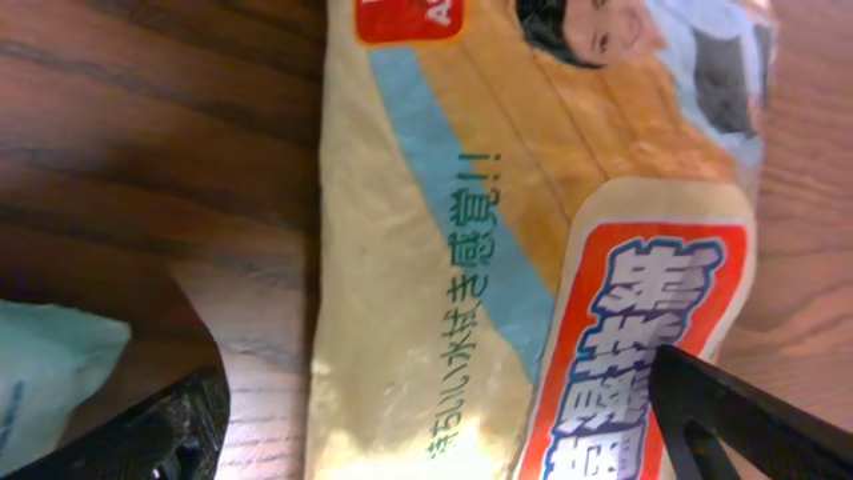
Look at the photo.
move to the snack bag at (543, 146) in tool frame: 2 centimeters right, 6 centimeters up, 0 centimeters back
